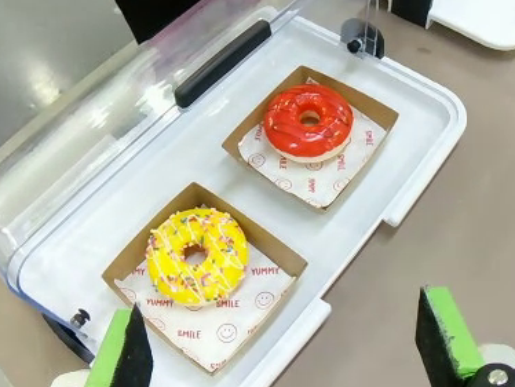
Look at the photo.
How wide is the red-glazed donut at <306, 121>, for grasping purposes?
=> 9.0 centimeters, roughly.
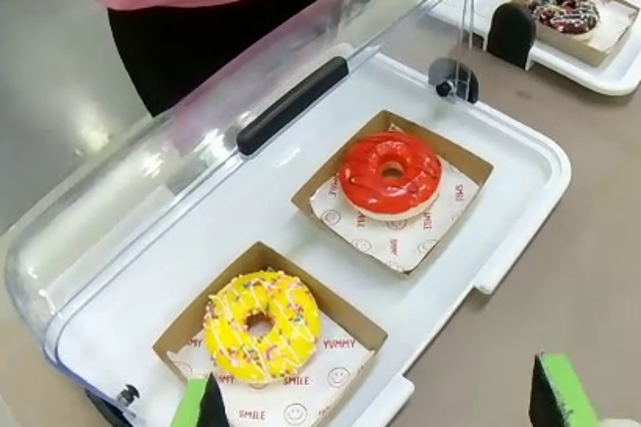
How wide is the red-iced donut at <391, 172>, for grasping purposes?
=> 8.7 centimeters, roughly.
